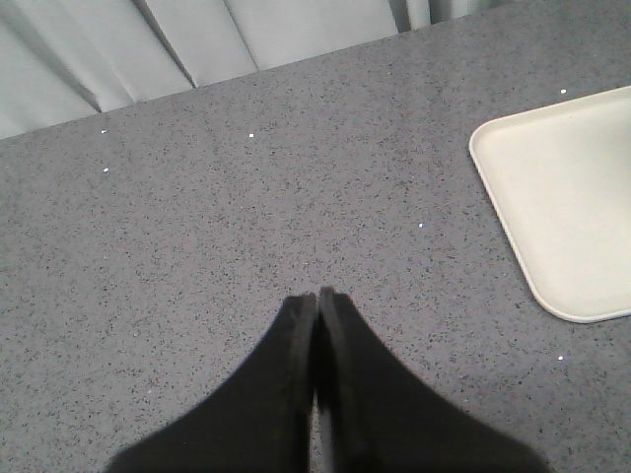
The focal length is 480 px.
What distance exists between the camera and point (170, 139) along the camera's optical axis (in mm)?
608

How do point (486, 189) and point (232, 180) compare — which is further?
point (232, 180)

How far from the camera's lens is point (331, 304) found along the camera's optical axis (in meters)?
0.111

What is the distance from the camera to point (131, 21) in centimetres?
57.1

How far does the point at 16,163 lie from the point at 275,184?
38.2cm

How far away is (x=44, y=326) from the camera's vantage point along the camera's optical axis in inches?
18.95

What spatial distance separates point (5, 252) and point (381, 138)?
1.460ft

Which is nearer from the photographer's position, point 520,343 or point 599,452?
point 599,452

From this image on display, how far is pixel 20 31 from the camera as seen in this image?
22.69 inches

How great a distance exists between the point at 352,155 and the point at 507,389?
274mm

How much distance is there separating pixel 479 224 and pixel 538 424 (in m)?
0.169

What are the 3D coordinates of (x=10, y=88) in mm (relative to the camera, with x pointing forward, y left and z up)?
(630, 395, 163)

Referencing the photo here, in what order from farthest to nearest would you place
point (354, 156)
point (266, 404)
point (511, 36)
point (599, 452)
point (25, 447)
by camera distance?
point (511, 36), point (354, 156), point (25, 447), point (599, 452), point (266, 404)

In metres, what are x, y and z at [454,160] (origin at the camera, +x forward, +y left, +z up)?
(0.485, -0.138, 0.055)

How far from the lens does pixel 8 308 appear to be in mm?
506

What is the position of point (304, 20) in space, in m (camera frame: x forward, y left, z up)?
(0.604, 0.015, 0.242)

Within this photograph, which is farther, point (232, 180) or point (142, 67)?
point (142, 67)

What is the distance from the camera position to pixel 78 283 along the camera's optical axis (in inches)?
19.87

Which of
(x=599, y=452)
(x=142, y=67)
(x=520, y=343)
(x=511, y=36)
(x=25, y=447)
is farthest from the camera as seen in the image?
(x=142, y=67)

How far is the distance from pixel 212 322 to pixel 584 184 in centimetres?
35.4

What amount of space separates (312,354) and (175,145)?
21.27 inches

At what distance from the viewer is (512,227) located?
424 mm

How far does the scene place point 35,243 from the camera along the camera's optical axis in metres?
0.554
